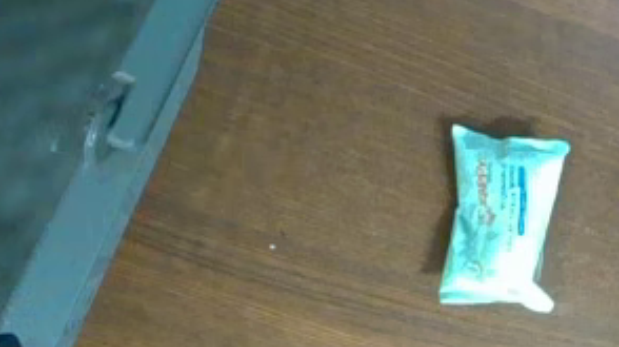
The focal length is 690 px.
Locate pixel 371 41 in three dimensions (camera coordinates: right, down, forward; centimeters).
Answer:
(4.8, -10.1, 51.3)

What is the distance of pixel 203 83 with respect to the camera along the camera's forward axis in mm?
497

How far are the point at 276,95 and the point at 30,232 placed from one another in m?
0.186

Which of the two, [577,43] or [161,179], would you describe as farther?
[577,43]

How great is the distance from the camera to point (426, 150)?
19.83 inches

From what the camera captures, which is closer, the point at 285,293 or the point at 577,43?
the point at 285,293

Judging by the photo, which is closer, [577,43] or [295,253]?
[295,253]

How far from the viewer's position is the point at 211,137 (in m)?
0.491

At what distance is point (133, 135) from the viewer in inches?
7.80

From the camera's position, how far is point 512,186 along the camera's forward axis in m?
0.474

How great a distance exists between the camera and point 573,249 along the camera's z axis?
50.1cm

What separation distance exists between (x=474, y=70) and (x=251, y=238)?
211 millimetres

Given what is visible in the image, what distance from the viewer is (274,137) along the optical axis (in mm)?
495

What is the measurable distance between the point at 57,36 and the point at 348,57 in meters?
0.204

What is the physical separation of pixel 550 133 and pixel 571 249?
0.089m

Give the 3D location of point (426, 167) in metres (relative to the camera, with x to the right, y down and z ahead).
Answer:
(0.087, -0.005, 0.502)

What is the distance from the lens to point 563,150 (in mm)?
491

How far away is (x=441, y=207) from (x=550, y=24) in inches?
6.96

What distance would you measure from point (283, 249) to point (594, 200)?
23.9 cm

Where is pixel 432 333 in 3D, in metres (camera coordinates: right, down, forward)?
(0.088, 0.112, 0.483)

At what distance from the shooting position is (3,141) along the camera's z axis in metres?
0.470
